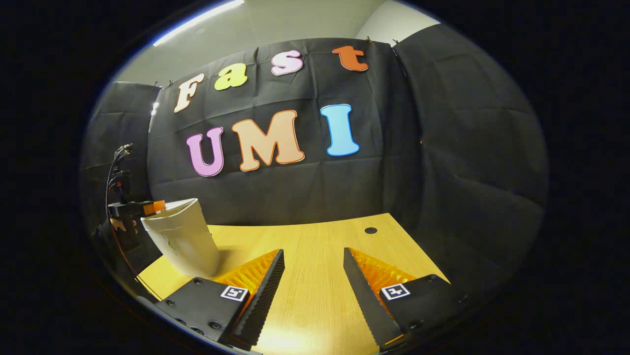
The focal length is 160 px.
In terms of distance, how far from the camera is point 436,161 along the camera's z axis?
664mm

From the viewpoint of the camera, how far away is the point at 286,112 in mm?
719

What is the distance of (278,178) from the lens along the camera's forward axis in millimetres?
827

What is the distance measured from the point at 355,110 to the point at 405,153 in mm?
371

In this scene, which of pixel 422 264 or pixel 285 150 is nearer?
pixel 422 264

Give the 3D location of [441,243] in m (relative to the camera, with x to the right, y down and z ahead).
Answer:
(0.788, 0.338, 0.675)

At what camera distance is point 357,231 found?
0.699 m

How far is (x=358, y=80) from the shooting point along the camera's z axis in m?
0.639

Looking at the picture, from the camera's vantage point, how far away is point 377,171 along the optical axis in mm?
781

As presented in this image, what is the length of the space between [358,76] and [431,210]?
0.959 meters

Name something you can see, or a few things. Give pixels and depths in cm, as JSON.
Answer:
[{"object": "wooden table", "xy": [315, 246], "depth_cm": 63.0}]

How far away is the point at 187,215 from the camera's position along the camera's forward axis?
388 millimetres

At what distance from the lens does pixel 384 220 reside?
754 mm

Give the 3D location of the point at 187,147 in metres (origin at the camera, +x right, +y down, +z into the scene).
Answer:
(-0.773, -0.327, 0.772)

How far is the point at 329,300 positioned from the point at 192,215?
1.637ft

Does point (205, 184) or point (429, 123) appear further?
point (205, 184)

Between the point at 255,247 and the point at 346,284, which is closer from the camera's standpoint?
the point at 346,284

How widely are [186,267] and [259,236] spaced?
1.424 ft
